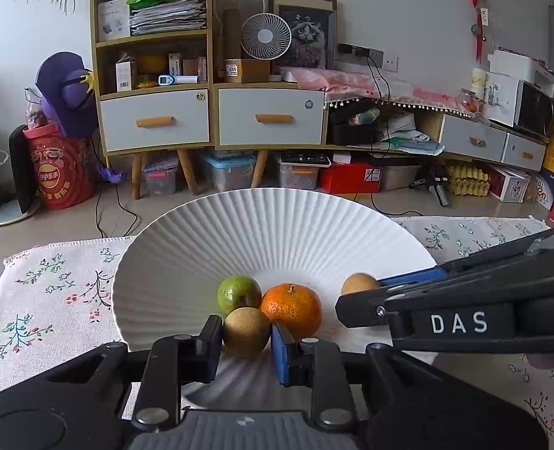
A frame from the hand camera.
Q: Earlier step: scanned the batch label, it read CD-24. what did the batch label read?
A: The batch label read CD-24.
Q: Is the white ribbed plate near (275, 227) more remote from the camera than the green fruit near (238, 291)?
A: yes
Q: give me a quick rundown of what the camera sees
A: A black gripper is over a big white ribbed plate, with a small round brown fruit between its fingers. An orange and a green fruit are close by, and another brown one is partly hidden by a black part marked DAS. Behind the table there's a room with wooden shelves, white drawers, a small fan and storage bins on the floor.
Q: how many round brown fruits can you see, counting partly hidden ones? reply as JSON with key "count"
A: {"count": 2}
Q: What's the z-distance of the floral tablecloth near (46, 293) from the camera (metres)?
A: 0.198 m
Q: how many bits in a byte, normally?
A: Eight bits
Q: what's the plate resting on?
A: It's on a table covered with a white cloth printed with flowers and leaves.
